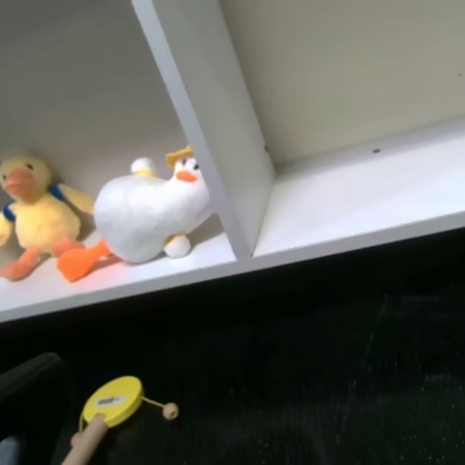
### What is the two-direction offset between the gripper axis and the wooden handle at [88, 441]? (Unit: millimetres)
138 left, 210 down

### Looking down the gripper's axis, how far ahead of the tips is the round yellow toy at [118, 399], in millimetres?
167

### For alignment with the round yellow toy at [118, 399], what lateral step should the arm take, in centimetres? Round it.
13 left

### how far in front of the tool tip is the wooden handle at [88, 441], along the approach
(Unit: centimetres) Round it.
13

